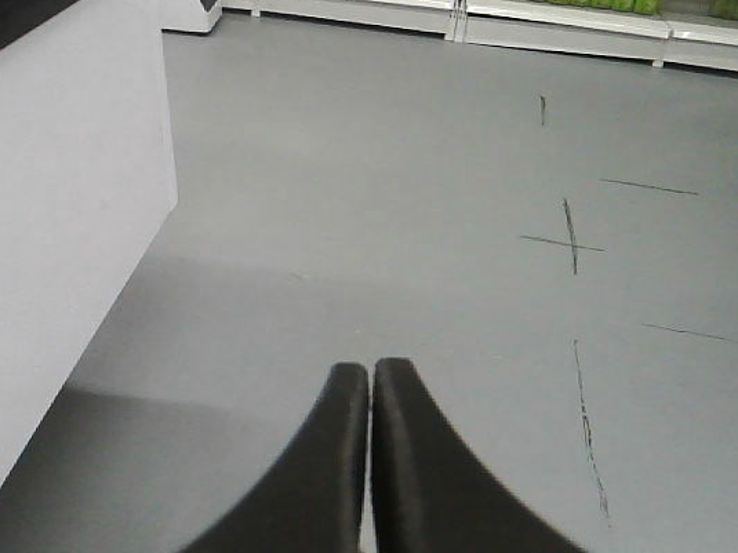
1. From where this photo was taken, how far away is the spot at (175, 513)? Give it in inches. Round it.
Estimated at 44 in.
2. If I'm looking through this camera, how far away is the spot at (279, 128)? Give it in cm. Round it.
Roughly 225 cm from the viewpoint.
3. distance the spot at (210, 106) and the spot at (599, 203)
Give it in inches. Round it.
52 in
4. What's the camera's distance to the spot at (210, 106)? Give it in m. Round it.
Maybe 2.33 m.
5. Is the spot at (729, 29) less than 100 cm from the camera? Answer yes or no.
No.
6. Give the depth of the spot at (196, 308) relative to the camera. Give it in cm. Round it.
It's 150 cm away.
